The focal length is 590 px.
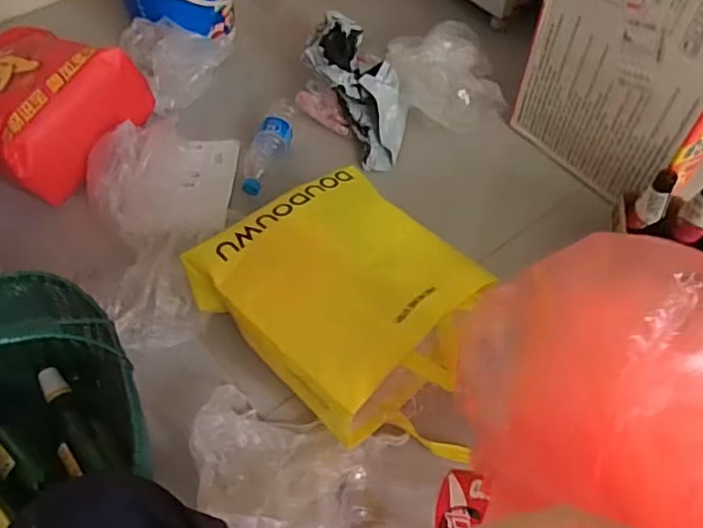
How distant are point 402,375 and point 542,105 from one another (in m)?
0.57

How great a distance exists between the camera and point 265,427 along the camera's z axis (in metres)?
0.81

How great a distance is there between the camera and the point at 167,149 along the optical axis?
101.9 centimetres

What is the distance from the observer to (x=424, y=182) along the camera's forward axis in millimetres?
1471

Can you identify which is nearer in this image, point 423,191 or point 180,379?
point 180,379

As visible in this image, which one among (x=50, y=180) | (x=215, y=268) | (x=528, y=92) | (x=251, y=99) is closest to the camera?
(x=215, y=268)

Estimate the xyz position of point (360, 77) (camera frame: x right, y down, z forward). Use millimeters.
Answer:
(16, -333, 1069)

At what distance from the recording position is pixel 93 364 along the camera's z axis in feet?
2.80

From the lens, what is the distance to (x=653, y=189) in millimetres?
837

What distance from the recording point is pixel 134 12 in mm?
1190

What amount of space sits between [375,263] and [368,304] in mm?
67

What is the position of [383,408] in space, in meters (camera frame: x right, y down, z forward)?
(0.044, 0.203, 0.829)

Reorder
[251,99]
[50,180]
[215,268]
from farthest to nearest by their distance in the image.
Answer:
[251,99] > [50,180] > [215,268]

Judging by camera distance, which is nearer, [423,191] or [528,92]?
[528,92]

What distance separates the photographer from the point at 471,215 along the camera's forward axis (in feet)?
4.95

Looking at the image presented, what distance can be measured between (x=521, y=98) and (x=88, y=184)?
79.2cm

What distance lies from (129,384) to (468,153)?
1026 mm

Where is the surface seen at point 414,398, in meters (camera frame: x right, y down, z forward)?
(0.090, 0.190, 0.839)

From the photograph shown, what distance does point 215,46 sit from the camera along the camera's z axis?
1237 mm

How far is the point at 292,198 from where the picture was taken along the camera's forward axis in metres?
0.85

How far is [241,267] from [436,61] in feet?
1.97

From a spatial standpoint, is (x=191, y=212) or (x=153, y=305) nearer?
(x=153, y=305)

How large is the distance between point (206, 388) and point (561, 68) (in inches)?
30.42
